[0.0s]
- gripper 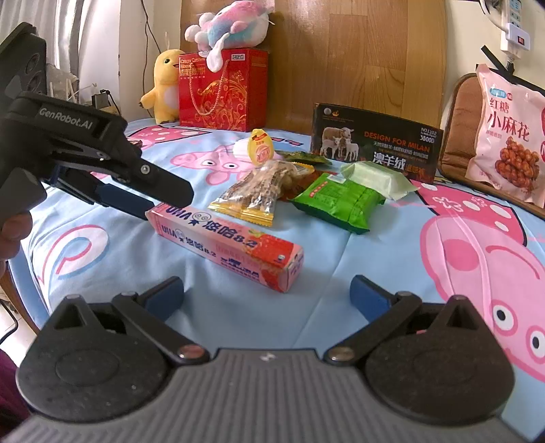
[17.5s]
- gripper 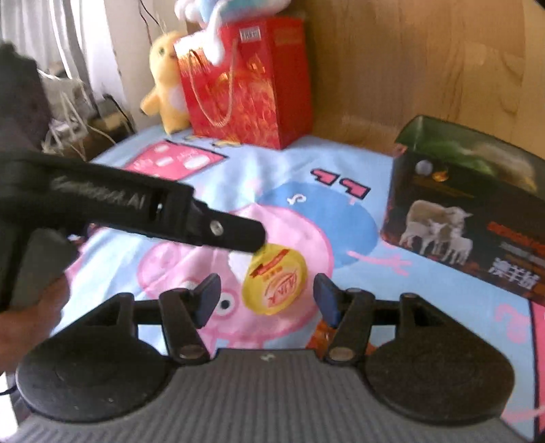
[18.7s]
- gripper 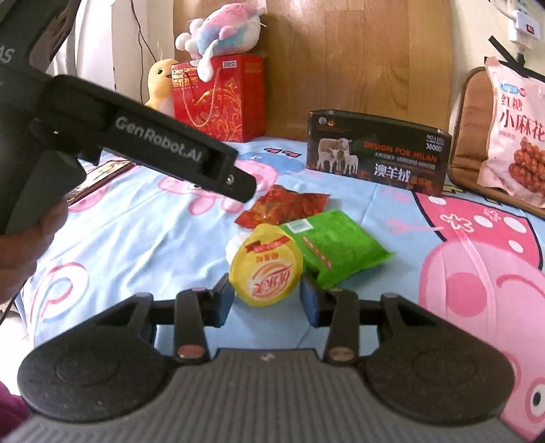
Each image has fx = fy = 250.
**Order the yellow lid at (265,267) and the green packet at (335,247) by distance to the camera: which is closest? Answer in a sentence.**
The nearer one is the yellow lid.

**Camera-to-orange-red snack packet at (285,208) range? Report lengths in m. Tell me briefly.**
Approximately 0.238 m.

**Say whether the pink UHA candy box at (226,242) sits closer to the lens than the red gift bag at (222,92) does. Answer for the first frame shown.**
Yes

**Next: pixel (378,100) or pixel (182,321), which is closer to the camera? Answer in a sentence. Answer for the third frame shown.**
Pixel (182,321) is the nearer one.

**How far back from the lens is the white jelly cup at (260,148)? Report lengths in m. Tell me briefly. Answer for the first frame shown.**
Roughly 0.312 m.

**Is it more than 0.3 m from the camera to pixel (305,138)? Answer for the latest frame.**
Yes

